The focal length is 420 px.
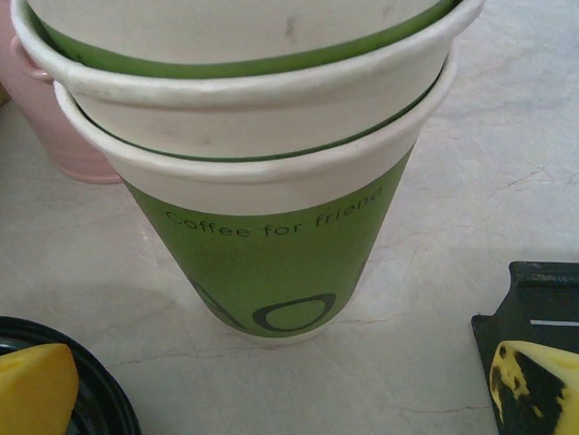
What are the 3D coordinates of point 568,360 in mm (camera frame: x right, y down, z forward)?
(53, 27, 82)

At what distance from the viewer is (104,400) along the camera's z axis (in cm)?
11.3

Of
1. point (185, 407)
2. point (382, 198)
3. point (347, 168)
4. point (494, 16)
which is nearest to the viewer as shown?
point (347, 168)

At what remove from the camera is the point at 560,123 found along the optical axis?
23.4 centimetres

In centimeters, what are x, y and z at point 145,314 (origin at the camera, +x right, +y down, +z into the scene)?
(-5.9, 4.0, 17.2)

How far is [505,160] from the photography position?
8.59 inches

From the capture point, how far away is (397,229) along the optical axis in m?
0.19

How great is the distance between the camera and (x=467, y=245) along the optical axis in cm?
18.8

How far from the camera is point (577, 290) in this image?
128mm

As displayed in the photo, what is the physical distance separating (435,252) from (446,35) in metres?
0.14

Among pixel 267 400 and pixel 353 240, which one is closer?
pixel 353 240

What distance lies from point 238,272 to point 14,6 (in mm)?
70

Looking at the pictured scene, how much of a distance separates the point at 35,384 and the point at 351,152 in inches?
2.89

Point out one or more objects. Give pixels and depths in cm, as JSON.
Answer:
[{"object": "takeout coffee", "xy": [292, 258], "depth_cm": 10.0}, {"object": "table", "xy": [496, 161], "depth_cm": 21.9}, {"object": "black checkered mat", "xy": [564, 296], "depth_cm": 12.7}, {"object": "pink cup", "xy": [27, 92], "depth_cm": 17.7}]

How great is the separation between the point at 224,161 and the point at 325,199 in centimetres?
2.3

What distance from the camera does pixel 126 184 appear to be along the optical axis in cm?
9.1

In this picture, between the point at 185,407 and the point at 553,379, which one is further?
the point at 185,407

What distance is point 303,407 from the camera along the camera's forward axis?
0.15 meters
